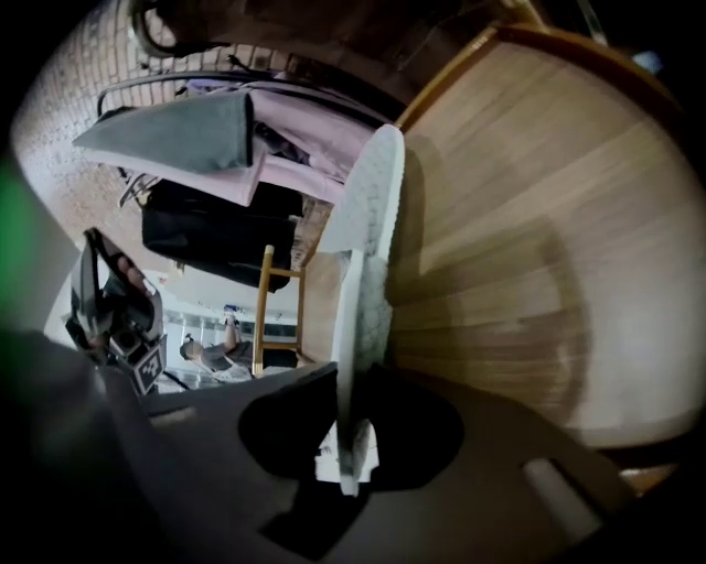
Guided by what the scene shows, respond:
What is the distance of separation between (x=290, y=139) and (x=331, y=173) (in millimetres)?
121

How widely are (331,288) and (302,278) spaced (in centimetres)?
23.5

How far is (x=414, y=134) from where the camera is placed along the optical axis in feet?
0.429

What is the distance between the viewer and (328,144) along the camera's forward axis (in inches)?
9.83

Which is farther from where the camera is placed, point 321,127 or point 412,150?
point 321,127

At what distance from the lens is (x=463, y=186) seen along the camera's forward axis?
0.088 metres

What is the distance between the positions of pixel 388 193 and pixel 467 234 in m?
0.055

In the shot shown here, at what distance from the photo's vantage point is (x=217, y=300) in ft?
4.528

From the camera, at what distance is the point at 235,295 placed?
1437mm

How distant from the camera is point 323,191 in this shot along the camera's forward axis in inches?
16.06

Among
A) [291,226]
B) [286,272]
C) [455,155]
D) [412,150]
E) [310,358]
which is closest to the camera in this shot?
[455,155]

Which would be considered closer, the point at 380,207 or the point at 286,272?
the point at 380,207

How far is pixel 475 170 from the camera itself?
79 mm

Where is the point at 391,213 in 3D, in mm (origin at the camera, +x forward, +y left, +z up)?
(100, -23, 43)

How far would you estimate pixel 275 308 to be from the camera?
171.7 cm

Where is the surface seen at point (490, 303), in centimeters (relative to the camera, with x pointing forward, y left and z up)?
(7.1, -7.0, -1.2)

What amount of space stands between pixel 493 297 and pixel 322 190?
44.5cm

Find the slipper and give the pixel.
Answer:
[370, 209]
